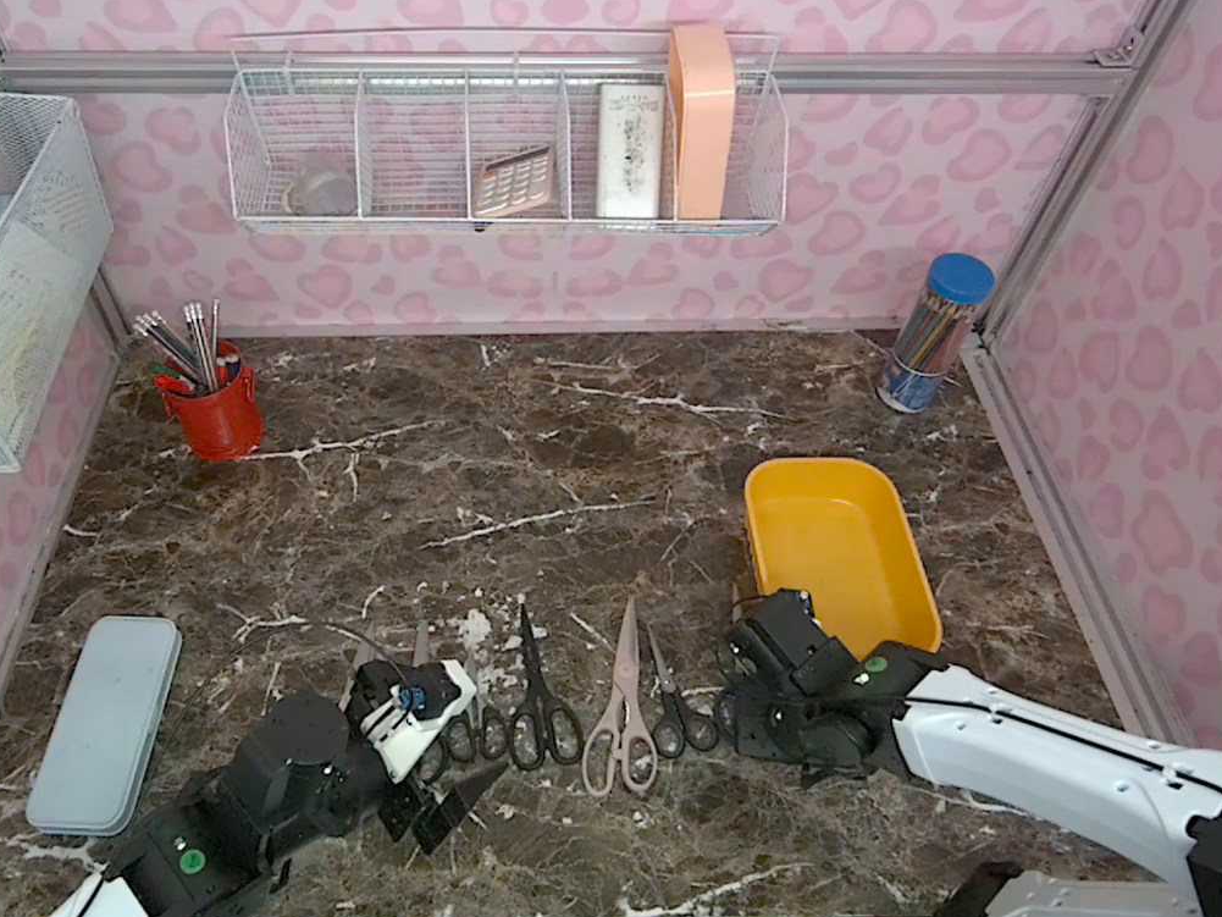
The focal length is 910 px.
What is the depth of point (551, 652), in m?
0.939
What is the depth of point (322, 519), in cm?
104.8
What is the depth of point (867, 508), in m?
1.021
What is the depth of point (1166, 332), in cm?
97.2
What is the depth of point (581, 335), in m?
1.237
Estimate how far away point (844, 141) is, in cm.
106.5
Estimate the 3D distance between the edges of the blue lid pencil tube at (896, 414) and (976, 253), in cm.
22.0
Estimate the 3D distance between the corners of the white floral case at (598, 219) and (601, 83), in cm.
13.7
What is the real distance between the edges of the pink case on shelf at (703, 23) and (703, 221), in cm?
18.7
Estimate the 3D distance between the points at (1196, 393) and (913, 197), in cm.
37.1
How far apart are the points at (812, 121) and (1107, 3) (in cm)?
30.3
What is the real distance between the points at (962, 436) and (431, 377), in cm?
66.1
